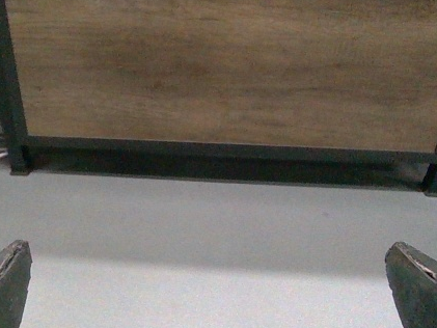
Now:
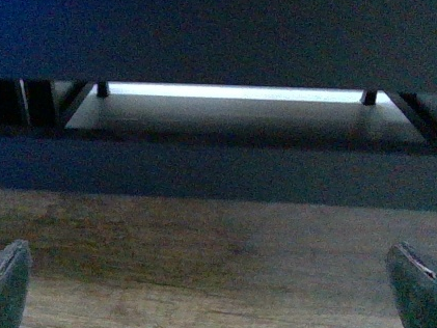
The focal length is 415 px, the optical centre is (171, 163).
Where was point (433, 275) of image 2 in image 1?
on the gripper
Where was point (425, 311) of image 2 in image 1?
on the gripper
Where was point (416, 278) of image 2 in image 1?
on the gripper
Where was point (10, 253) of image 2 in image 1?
on the gripper
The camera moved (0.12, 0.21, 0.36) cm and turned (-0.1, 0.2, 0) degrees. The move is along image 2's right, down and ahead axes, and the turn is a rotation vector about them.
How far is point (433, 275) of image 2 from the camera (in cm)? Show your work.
In image 1: it moves with the camera, so can't triangulate
Estimated depth ≈ 8.4 cm
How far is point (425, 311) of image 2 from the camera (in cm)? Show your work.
In image 1: it moves with the camera, so can't triangulate
Estimated depth ≈ 8.6 cm
